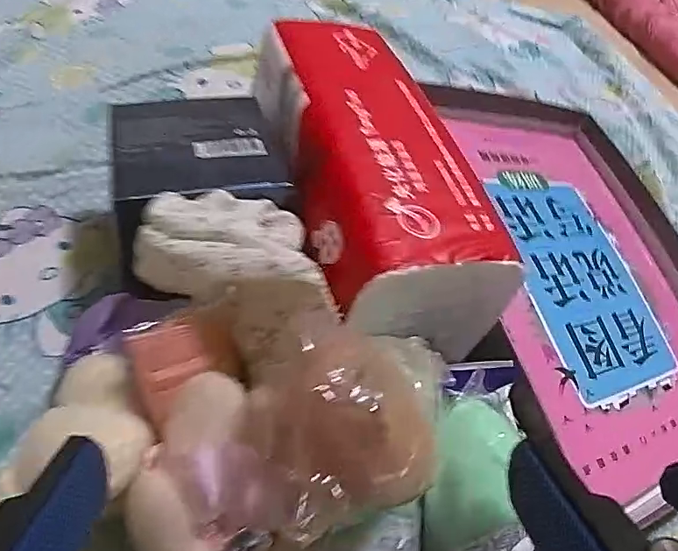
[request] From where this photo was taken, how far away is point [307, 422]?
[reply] 0.136 m
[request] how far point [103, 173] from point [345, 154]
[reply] 0.156 m
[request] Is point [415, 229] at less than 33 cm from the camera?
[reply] yes
